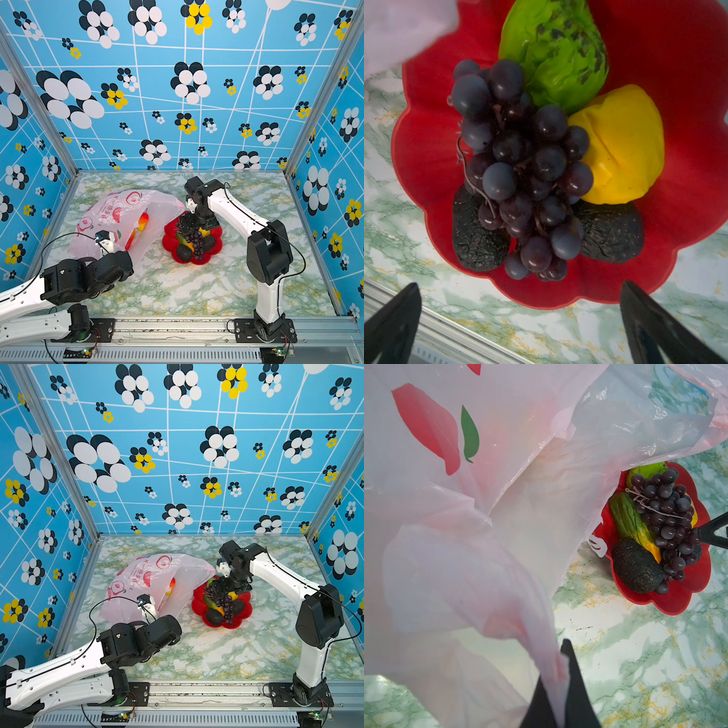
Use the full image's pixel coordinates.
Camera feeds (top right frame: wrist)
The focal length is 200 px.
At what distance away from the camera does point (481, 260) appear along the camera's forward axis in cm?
16.4

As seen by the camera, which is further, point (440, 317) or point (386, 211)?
point (440, 317)

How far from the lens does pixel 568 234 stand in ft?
0.387

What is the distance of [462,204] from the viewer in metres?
0.167

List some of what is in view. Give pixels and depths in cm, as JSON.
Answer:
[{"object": "grapes", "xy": [520, 164], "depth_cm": 11.5}, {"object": "red dish", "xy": [684, 94], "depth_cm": 14.1}]

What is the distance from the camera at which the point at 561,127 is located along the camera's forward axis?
0.103 metres

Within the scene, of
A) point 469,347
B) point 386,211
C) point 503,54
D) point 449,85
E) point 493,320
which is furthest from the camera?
point 469,347

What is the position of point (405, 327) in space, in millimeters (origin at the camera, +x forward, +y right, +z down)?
(72, -54, 52)

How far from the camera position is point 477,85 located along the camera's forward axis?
0.085 metres

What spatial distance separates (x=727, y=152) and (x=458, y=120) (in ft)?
0.647

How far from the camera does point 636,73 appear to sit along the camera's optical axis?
15.1 cm

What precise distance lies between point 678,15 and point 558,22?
0.067 m

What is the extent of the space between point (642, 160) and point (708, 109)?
0.052 metres

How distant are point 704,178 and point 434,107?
0.681ft

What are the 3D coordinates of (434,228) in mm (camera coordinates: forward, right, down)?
(186, -109, 43)

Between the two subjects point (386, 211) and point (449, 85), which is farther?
point (386, 211)

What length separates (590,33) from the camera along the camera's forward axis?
116 millimetres

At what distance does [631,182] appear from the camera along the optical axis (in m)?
0.132
